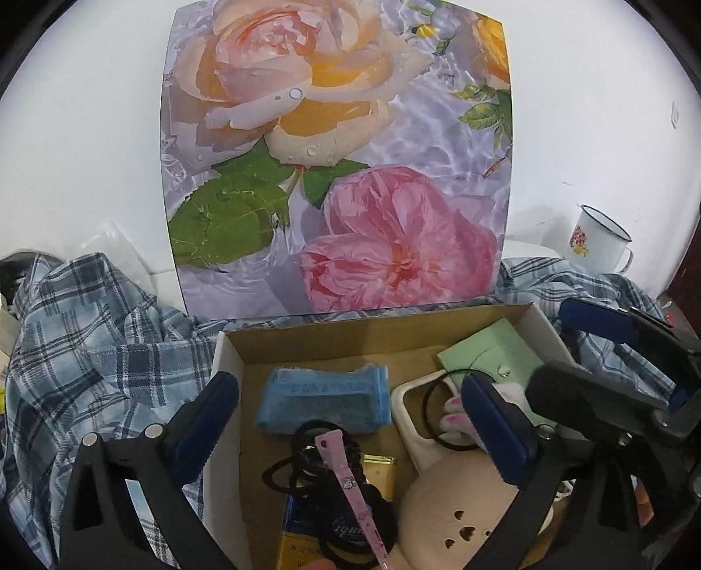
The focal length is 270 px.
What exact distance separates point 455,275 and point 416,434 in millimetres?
148

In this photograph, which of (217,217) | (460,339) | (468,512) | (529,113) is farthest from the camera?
(529,113)

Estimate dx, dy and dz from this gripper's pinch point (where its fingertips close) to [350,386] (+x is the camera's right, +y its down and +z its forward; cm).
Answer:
(0.0, 1.5, 1.3)

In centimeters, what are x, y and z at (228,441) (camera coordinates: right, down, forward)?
(-6.9, 8.2, 12.4)

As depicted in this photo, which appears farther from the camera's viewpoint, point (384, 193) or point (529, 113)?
point (529, 113)

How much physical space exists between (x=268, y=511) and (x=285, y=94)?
267 millimetres

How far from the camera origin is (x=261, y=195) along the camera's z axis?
18.0 cm

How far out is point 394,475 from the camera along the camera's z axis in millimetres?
122

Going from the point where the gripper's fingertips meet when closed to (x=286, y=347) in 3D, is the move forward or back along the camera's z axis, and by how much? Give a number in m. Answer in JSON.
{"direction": "forward", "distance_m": 0.041}

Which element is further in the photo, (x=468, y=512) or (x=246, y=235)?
(x=246, y=235)

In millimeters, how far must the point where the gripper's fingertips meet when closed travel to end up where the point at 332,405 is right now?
27

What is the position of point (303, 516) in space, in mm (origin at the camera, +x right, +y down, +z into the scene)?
(-22, 105, 95)

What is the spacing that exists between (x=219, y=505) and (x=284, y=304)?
6.35 inches

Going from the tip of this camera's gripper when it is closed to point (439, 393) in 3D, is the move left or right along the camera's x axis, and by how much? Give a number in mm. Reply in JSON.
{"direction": "right", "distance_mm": 61}

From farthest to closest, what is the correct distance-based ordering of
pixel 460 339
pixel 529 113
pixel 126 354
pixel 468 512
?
pixel 529 113, pixel 460 339, pixel 126 354, pixel 468 512

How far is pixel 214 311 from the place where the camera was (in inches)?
8.35

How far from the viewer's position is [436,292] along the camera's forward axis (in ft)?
0.781

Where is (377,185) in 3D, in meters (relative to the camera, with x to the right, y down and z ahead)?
(0.020, -0.083, 0.189)

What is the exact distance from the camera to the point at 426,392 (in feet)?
0.553

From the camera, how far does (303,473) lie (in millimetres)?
106

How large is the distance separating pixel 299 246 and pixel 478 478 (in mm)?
196

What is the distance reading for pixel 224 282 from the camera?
7.99 inches

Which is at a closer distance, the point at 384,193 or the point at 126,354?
the point at 126,354

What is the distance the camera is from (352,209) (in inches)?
7.68

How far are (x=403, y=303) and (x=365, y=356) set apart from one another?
0.070 m

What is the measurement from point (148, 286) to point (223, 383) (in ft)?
0.756

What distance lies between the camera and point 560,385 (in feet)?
0.211
